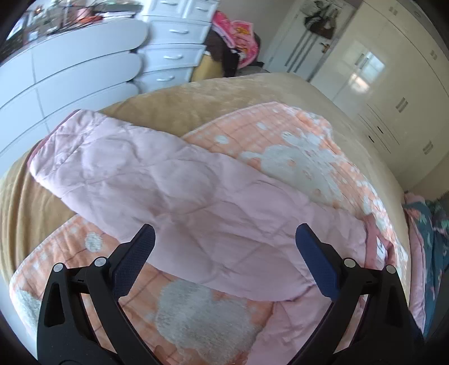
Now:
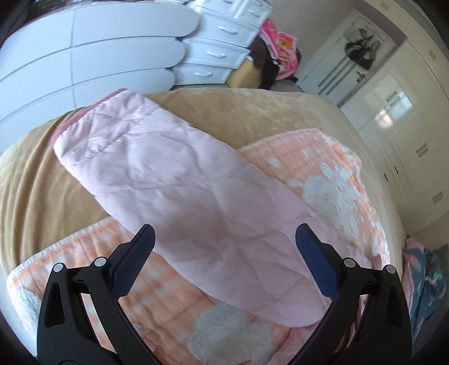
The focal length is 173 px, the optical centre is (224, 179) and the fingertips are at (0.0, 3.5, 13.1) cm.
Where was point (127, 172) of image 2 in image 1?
[81, 173]
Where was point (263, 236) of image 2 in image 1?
[206, 207]
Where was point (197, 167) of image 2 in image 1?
[136, 157]
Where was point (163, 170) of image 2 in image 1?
[108, 165]
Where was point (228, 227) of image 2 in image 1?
[166, 202]
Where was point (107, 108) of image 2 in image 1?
[65, 128]
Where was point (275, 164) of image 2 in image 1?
[223, 141]
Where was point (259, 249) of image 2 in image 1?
[201, 219]
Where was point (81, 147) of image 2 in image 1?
[49, 164]
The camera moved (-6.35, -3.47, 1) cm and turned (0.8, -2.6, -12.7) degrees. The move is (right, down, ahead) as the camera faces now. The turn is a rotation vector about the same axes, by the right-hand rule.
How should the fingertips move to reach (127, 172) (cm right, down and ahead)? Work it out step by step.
In image 1: (81, 173)
Lens distortion: too large to triangulate
Depth by eye ≈ 15.7 cm
Right of the camera ≈ -9.9 cm
Down from the camera ≈ -0.7 cm
Offset = (right, down, depth) − fingertips = (-9.9, -0.7, 15.7) − (0.0, 3.5, 13.1) = (-9.9, -4.2, 2.6) cm
Is that point where the fingertips would close? no
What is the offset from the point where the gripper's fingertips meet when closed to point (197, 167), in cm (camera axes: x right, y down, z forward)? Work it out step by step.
In image 1: (136, 157)
Lens distortion: too large to triangulate
Depth by eye ≈ 19.2 cm
Right of the camera = (x − centre x) × depth ÷ focal length = (197 − 224) × 19.2 ÷ 173 = -3.0 cm
Down from the camera = (y − centre y) × depth ÷ focal length = (167 − 179) × 19.2 ÷ 173 = -1.3 cm
Offset = (right, down, depth) − fingertips = (-3.0, -1.3, 19.2) − (0.0, 3.5, 13.1) = (-3.0, -4.8, 6.1) cm
Is that point where the fingertips would close? no
